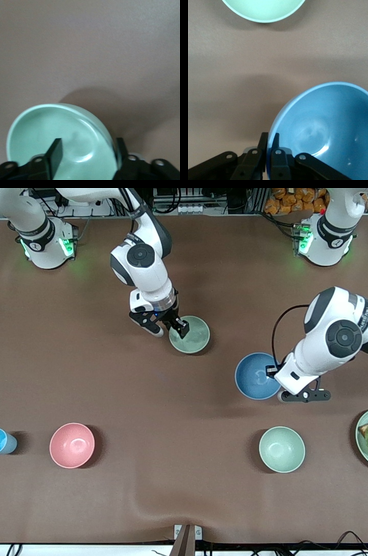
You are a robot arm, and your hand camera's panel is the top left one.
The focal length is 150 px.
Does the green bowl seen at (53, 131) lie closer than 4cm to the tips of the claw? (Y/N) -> N
